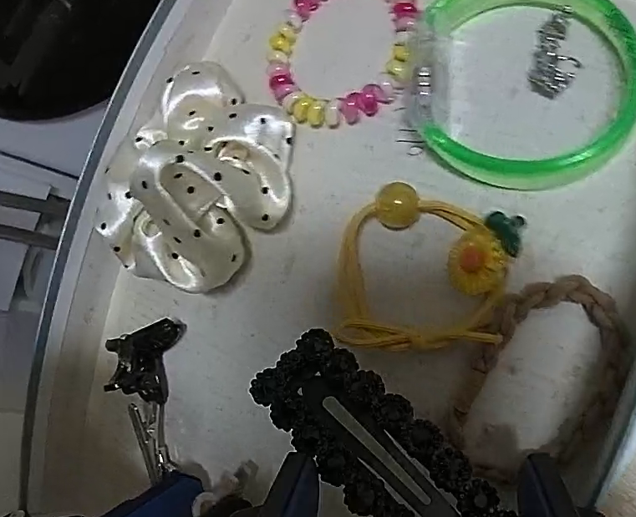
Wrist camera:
Prompt: Quick one: depth of the wide black beaded snap clip at pixel (397, 463)?
[A] 0.116 m [B] 0.071 m
Response: A

Prompt: From the flower at pixel (422, 279), how far is the wide black beaded snap clip at pixel (397, 463)?
[A] 0.058 m [B] 0.123 m
Response: A

Prompt: which one closer to camera, pixel (190, 343) or pixel (490, 353)?
[A] pixel (190, 343) [B] pixel (490, 353)
Response: B

Prompt: At what distance from the camera does the small silver charm at pixel (552, 53) appear?
[A] 0.406 m [B] 0.145 m [C] 0.243 m
Response: B

Prompt: Compared with the flower at pixel (422, 279), is pixel (430, 480) closer to the camera?
[A] No [B] Yes
Response: B

Prompt: How far would I have to move to get from pixel (501, 6) to the small silver charm at pixel (552, 53) in a straight line?
[A] 0.015 m [B] 0.028 m [C] 0.051 m
Response: B

Prompt: What distance is there between pixel (615, 249) and pixel (430, 480)?
[A] 0.082 m [B] 0.051 m
Response: A

Prompt: Could you estimate how far pixel (124, 220) is from the camera?
[A] 0.371 m [B] 0.171 m
Response: B

